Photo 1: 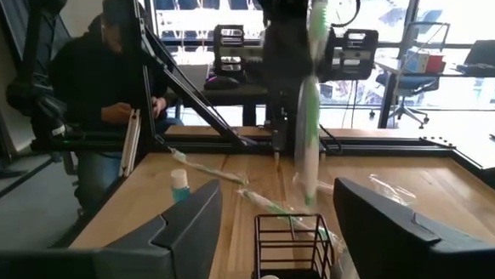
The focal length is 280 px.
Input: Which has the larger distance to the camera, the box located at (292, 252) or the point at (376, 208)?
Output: box located at (292, 252)
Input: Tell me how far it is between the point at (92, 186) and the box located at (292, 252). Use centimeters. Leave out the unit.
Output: 104.2
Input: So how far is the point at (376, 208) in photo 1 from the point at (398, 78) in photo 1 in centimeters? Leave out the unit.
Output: 257.3
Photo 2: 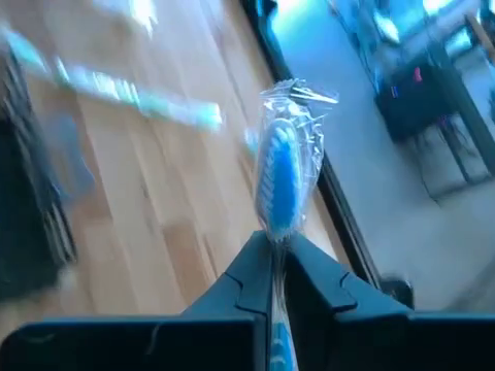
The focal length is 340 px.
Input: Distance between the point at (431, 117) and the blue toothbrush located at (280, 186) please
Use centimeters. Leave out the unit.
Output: 297.5
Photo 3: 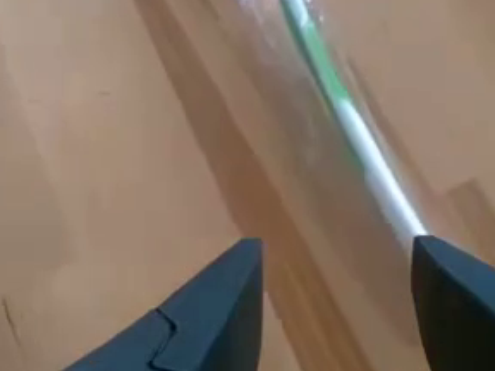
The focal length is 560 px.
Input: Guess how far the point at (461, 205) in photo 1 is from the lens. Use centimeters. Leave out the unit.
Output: 47.4
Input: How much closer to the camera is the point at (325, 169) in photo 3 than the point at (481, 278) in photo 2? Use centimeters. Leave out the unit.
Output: 247.1
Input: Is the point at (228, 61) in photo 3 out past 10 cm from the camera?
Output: Yep
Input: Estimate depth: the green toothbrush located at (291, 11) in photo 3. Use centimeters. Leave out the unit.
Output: 16.6
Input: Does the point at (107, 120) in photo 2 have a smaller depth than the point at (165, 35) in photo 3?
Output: Nope
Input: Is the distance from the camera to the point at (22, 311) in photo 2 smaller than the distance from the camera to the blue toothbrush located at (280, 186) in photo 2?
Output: Nope
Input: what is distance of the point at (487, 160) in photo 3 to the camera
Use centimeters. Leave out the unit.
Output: 15.4
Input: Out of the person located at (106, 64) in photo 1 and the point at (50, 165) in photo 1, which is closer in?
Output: person located at (106, 64) in photo 1
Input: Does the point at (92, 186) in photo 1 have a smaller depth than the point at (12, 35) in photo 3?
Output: Nope
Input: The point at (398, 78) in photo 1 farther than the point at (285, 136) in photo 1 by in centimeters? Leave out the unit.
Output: 159.1
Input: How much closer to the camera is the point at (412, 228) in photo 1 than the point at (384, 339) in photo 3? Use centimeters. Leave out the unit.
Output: 8.0
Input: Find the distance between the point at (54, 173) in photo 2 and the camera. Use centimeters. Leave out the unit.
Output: 30.5
